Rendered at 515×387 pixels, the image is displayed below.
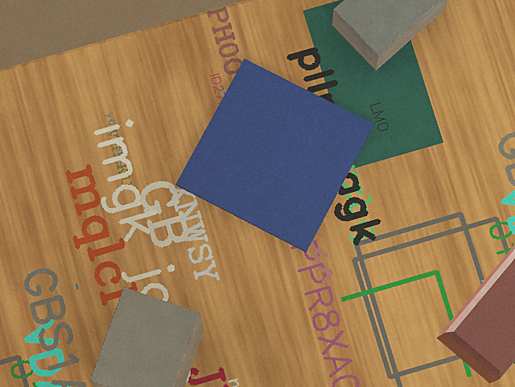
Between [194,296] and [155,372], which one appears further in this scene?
[194,296]

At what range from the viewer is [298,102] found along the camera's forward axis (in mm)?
1101

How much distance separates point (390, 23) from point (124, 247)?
0.183 meters

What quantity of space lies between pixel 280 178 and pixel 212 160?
3.7 centimetres

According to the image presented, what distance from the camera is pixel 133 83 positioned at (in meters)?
1.106

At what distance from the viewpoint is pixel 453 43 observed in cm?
110.9

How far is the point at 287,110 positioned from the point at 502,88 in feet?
0.380

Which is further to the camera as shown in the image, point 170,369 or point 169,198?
point 169,198

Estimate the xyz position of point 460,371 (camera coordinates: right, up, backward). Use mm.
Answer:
(106, -92, -1072)

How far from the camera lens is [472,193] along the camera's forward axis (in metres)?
1.092

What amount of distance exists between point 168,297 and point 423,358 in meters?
0.137

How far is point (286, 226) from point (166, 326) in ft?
0.339

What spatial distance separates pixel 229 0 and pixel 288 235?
27.05 inches

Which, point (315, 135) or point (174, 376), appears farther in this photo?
point (315, 135)

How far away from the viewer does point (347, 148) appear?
1.095 meters

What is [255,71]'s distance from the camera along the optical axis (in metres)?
1.104

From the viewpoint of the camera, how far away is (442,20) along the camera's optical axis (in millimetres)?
1112

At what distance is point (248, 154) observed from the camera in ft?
3.592

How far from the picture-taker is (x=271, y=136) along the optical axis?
3.598 ft

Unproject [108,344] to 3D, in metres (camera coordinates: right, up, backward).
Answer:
(-0.074, -0.074, -1.015)

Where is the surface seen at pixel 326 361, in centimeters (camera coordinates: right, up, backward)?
(3.6, -8.7, -107.3)
